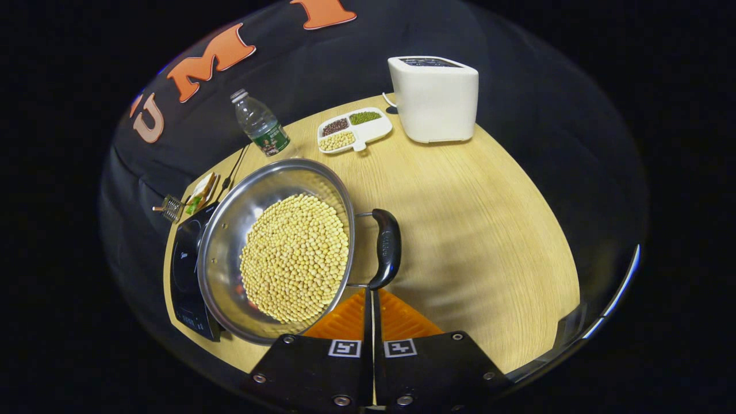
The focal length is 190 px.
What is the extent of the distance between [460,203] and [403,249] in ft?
0.301

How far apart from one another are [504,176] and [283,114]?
64.7 cm

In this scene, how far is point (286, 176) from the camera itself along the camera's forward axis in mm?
245

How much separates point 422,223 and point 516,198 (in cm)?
13.6

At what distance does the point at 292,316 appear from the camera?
0.539 feet

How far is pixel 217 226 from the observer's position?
22.6 cm

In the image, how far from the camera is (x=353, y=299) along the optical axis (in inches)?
4.71

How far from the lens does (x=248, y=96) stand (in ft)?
0.615

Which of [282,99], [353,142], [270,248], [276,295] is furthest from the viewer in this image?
[282,99]

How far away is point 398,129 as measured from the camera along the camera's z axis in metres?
0.314

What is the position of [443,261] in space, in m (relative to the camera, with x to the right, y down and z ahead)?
(0.075, 0.058, 0.170)

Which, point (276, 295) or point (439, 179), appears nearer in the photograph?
point (276, 295)

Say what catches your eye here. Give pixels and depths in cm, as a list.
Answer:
- wooden table (489,229): 17.4 cm

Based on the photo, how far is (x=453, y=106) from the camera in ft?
0.637

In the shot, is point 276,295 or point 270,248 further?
point 270,248

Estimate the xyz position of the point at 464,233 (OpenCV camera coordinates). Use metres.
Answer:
(0.104, 0.027, 0.180)

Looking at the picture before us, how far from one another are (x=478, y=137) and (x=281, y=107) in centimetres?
58.1

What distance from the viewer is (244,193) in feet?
0.812
